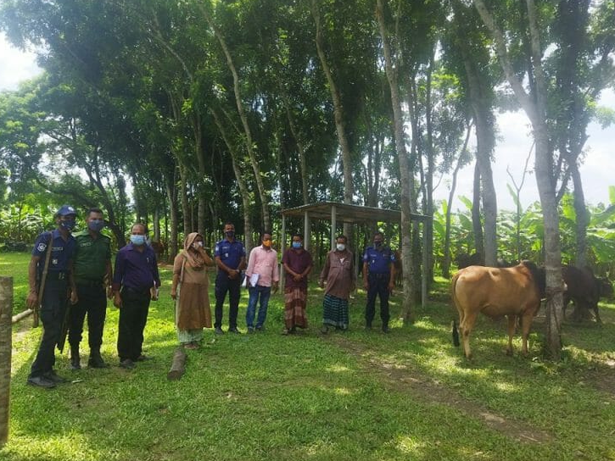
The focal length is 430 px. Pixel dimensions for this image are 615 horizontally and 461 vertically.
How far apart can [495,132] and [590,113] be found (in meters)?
4.36

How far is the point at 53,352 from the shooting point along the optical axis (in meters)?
4.84

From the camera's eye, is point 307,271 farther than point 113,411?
Yes

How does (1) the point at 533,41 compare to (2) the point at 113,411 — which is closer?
(2) the point at 113,411

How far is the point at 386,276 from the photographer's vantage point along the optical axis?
8.55 meters

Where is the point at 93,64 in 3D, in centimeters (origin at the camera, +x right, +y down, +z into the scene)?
(-898, -697, 1820)

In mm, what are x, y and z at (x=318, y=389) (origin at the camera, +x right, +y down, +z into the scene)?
(126, 1806, 4921)

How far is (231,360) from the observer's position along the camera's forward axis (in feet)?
19.9

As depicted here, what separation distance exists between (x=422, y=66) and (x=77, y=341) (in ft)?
44.2

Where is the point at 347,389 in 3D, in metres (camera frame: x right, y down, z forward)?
(0.46, 1.83, 4.98)

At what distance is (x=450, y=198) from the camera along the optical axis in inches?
770

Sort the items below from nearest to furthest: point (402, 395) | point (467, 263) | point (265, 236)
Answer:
1. point (402, 395)
2. point (265, 236)
3. point (467, 263)

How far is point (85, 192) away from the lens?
23619 millimetres

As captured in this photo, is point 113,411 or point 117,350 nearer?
point 113,411

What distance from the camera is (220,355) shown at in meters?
6.34

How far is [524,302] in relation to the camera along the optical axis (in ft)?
22.6

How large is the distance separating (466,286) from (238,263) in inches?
150

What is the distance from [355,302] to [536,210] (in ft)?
37.6

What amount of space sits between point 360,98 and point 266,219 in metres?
5.44

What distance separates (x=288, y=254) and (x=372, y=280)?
5.69ft

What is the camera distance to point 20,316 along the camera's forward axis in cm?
441

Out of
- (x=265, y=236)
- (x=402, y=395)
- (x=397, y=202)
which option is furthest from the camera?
(x=397, y=202)

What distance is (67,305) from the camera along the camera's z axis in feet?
16.6
